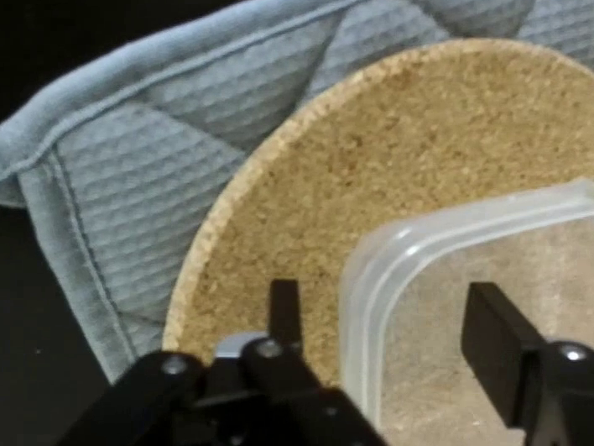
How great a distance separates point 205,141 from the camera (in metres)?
0.153

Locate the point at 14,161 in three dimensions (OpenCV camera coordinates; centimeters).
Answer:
(-6.3, -1.4, 13.6)

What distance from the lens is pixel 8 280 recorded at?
0.500 feet

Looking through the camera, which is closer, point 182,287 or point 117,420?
point 117,420

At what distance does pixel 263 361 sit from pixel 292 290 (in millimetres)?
40

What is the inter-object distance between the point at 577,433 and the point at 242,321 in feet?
0.298

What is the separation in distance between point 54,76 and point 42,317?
63 millimetres

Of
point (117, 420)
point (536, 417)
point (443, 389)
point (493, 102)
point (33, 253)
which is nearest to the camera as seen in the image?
point (117, 420)

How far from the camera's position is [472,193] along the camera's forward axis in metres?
0.182

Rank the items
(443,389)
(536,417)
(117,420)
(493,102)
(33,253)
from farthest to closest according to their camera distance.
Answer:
(443,389), (493,102), (33,253), (536,417), (117,420)

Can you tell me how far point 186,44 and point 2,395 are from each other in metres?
0.106

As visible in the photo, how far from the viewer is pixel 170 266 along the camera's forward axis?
16.0cm

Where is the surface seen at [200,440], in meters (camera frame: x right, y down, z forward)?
(-0.018, 0.041, 0.113)

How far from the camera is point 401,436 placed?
0.664ft

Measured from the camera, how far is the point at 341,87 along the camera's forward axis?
0.517ft

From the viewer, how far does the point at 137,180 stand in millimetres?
148

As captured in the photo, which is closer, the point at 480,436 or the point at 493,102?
the point at 493,102

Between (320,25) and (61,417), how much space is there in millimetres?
130

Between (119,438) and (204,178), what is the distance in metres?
0.077

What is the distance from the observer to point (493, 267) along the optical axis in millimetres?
191

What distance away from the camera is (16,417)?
168 millimetres

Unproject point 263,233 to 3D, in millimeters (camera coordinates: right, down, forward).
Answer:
(-9, 3, 158)

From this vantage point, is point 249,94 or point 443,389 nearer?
point 249,94
